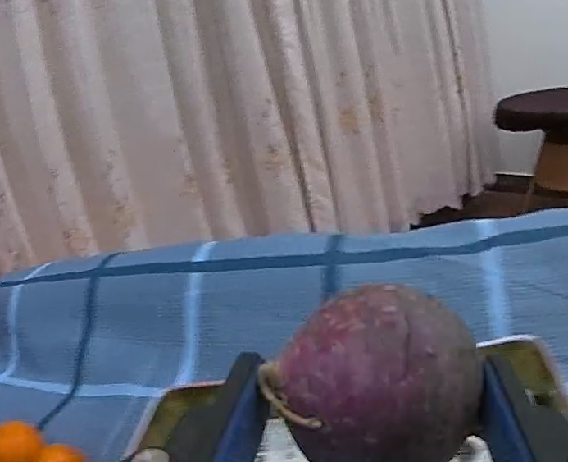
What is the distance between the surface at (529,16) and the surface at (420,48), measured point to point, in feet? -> 2.2
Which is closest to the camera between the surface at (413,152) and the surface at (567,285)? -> surface at (567,285)
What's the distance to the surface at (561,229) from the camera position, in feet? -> 0.9
